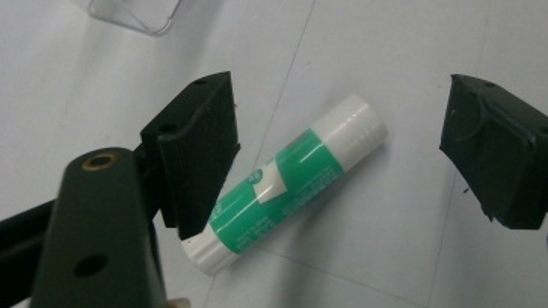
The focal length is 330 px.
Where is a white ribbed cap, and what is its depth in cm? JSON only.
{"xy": [350, 130], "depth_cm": 13.8}
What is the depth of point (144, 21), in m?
0.193
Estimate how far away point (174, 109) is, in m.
0.085
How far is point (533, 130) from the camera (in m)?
0.075
